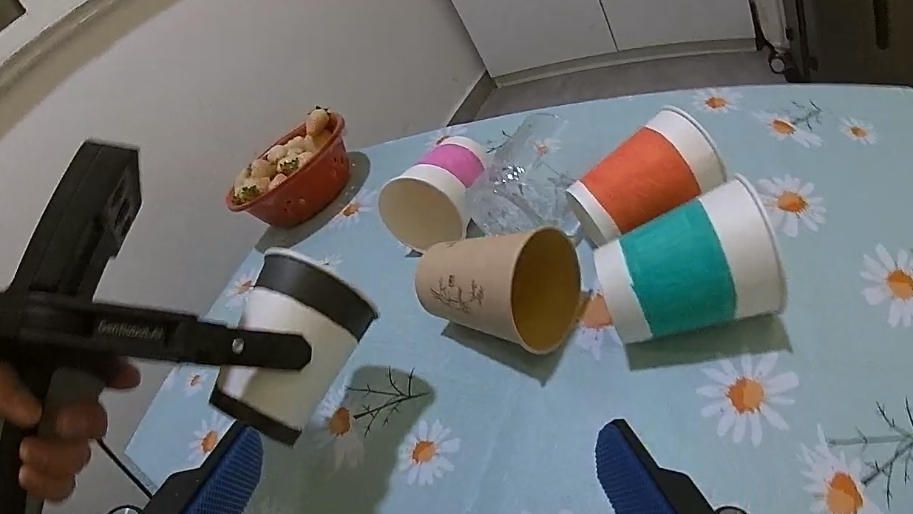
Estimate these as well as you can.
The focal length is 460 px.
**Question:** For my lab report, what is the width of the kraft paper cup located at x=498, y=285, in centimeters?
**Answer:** 5.9 cm

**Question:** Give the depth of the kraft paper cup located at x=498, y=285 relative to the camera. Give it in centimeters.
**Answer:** 23.2 cm

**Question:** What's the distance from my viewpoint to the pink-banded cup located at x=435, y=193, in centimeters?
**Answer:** 32.8 cm

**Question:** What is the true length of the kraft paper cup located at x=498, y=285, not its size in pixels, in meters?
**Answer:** 0.099 m

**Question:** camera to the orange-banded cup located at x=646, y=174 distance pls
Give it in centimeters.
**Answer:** 23.7 cm

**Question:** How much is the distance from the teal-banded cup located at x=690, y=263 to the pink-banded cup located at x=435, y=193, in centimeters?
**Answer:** 19.5 cm

